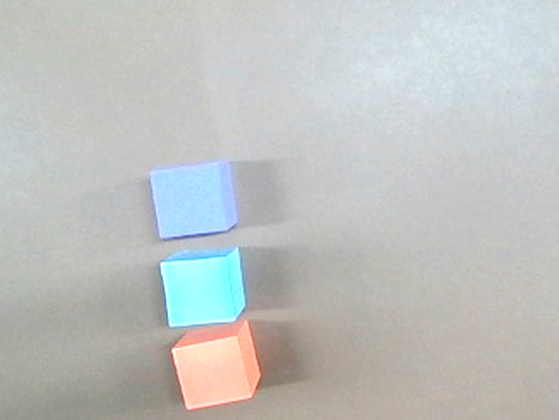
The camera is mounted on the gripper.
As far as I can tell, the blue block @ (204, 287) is 60.2cm from the camera.
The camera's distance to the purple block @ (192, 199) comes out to 59.8cm.
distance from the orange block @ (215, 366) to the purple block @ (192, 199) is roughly 15.2cm
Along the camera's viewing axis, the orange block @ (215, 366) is 60.9cm out.
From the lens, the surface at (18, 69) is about 66.5cm away.
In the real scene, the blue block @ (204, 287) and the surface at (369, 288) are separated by 16.2cm, point to point.
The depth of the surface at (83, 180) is 66.9cm.
